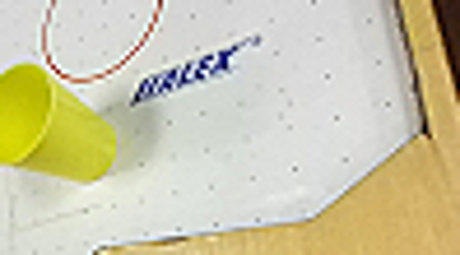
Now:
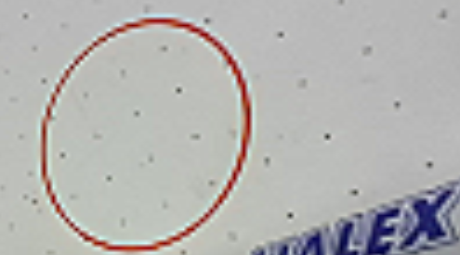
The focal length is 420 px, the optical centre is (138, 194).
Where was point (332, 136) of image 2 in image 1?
[195, 17]
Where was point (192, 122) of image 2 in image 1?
[132, 8]
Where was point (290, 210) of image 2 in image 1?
[165, 57]
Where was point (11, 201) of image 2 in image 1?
[20, 52]
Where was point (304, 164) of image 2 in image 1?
[178, 32]
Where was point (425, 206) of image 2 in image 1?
[223, 54]
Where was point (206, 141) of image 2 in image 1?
[137, 19]
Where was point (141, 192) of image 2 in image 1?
[95, 47]
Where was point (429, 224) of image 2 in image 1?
[223, 63]
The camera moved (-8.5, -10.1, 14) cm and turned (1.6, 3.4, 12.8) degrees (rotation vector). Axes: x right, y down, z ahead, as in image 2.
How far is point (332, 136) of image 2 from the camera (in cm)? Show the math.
In image 1: (195, 17)
Lens distortion: small
Corrected for the turn = (195, 17) rotated by (-1.6, -3.4, -12.8) degrees = (131, 26)
Disparity in x = 131 - 332 = -201 px
Pixels from centre = 131 - 138 = -7 px
Depth = (focal length × move right - pixels from centre × move ahead) / disparity = (420 × (-8.5) - (-7) × 14) / (-201) = (-3570 - (-98)) / (-201) = -3472 / (-201) = 17.3 cm
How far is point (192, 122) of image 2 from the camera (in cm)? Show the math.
In image 1: (132, 8)
Lens distortion: small
Corrected for the turn = (132, 8) rotated by (-1.6, -3.4, -12.8) degrees = (68, 29)
Disparity in x = 68 - 192 = -124 px
Pixels from centre = 68 - 138 = -70 px
Depth = (focal length × move right - pixels from centre × move ahead) / disparity = (420 × (-8.5) - (-70) × 14) / (-124) = (-3570 - (-980)) / (-124) = -2590 / (-124) = 20.9 cm
